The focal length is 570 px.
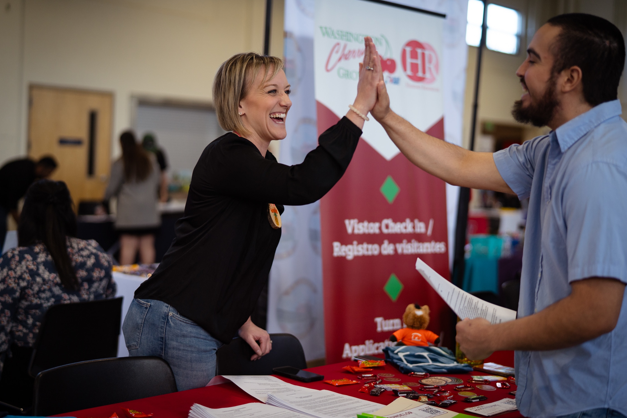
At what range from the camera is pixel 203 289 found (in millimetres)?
1509

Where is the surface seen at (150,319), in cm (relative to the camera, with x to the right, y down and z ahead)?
(-44, 30, 156)

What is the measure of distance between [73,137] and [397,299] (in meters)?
5.73

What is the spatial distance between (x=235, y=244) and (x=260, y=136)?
343 millimetres

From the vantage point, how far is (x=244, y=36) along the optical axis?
834cm

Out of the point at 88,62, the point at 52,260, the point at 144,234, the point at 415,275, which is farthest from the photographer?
the point at 88,62

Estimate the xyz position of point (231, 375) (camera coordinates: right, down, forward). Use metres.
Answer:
(-0.25, 0.50, 1.72)

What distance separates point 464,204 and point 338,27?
1.29m

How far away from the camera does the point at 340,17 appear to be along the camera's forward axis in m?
2.86

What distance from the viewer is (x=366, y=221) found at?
295 centimetres

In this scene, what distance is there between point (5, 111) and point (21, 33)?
95 centimetres

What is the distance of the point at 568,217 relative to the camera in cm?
110

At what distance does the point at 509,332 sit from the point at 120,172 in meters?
4.95

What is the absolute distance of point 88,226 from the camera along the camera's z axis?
18.6 feet

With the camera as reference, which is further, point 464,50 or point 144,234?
point 144,234

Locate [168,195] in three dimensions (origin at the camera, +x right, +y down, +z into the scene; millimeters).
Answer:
(-2019, -187, 7947)

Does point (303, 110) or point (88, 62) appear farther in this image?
point (88, 62)

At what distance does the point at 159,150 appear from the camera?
6.97 meters

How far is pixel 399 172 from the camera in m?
3.06

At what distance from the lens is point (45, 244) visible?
2560 mm

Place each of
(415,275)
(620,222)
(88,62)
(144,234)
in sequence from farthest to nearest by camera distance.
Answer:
1. (88,62)
2. (144,234)
3. (415,275)
4. (620,222)

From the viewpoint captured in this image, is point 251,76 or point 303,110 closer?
point 251,76

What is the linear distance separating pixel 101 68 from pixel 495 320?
7154 millimetres
